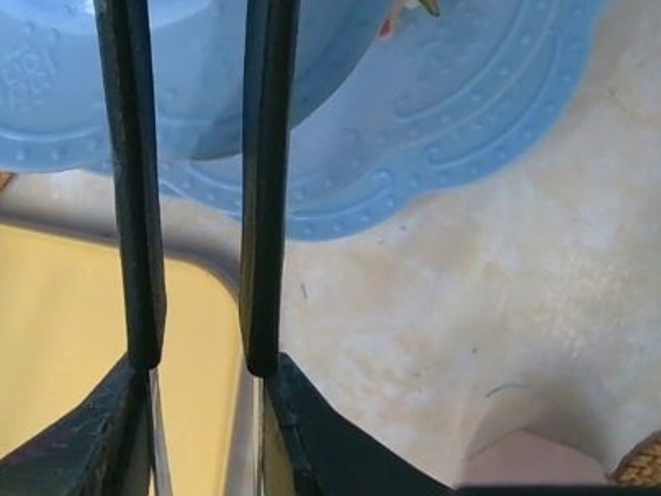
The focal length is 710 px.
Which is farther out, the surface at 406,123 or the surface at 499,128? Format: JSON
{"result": "surface at 499,128"}

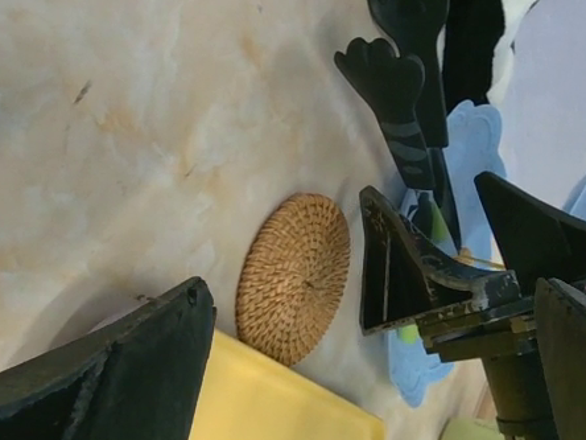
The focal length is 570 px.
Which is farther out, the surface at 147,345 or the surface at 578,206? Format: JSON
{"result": "surface at 578,206"}

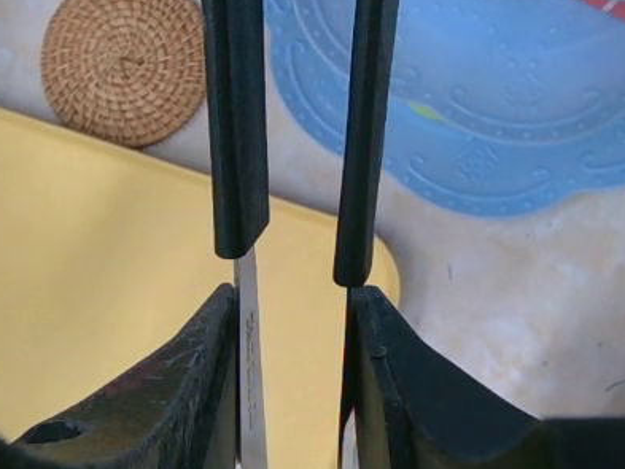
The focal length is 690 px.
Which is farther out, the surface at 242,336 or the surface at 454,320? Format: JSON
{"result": "surface at 454,320"}

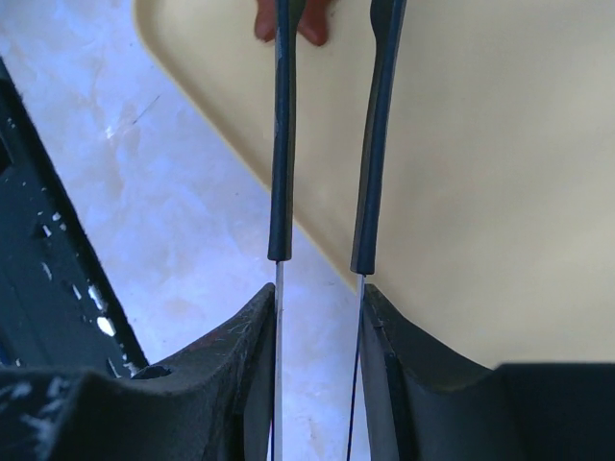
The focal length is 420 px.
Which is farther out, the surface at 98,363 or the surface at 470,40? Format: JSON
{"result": "surface at 98,363"}

